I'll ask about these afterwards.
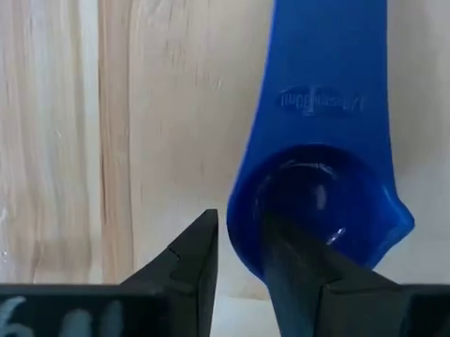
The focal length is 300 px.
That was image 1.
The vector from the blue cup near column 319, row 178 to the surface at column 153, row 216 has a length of 2.7 inches.
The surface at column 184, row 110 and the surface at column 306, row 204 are 2.3 inches apart.
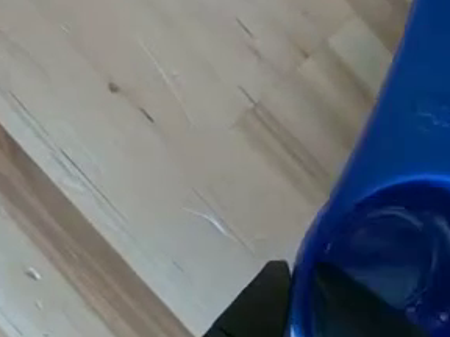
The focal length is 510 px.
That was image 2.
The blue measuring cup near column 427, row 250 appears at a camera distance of 4.2 inches.
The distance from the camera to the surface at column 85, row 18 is 5.3 inches.
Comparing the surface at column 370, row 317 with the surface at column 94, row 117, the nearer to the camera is the surface at column 370, row 317.
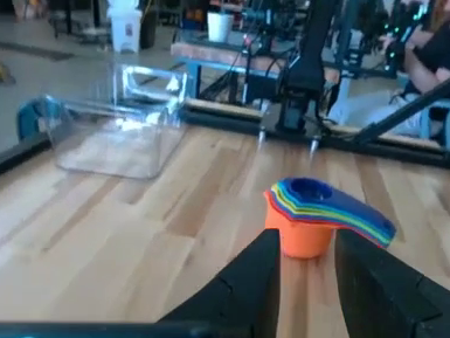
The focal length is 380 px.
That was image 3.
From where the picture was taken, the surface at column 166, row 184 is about 21.9 inches away.
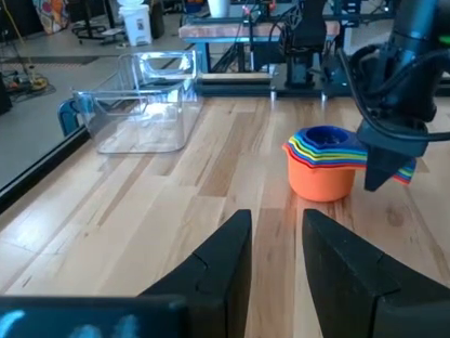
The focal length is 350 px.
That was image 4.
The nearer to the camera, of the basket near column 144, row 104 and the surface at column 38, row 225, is the surface at column 38, row 225.
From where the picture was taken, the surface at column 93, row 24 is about 186.8 inches away.
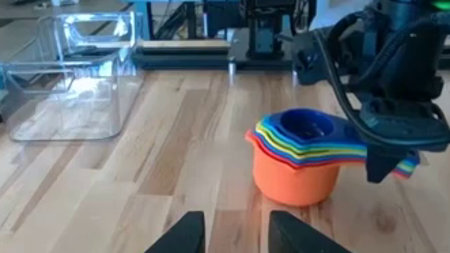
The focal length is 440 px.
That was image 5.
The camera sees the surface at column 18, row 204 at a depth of 16.8 inches.
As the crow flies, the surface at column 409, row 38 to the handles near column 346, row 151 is 4.4 inches.
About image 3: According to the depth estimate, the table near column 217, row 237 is 17.8 inches from the camera.
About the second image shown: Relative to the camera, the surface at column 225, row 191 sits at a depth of 5.3 inches.
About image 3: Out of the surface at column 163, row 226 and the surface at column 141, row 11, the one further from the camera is the surface at column 141, row 11.
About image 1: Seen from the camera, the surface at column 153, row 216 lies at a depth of 5.0 inches.
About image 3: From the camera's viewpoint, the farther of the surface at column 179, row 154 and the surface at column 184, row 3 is the surface at column 184, row 3.
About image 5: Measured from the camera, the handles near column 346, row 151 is 15.4 inches away.
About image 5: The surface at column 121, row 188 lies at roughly 17.7 inches from the camera.
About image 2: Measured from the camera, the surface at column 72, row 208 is 5.6 inches away.
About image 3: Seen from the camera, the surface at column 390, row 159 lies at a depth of 28.9 inches.
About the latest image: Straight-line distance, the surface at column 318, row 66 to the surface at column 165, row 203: 7.7 inches.
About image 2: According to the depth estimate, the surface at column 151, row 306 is 5.6 inches from the camera.
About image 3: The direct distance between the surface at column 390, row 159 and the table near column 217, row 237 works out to 17.9 inches.
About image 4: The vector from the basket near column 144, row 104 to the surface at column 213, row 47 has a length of 67.5 inches.
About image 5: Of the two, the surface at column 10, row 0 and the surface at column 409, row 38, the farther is the surface at column 10, row 0.
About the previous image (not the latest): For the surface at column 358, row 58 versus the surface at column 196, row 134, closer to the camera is the surface at column 358, row 58.
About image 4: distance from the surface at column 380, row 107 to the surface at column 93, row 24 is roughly 203.3 inches
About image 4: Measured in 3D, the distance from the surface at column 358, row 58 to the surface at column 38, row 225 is 15.8 inches.
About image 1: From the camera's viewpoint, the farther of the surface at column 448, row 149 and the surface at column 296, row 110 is the surface at column 448, row 149.
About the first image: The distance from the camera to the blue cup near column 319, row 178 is 4.3 inches.
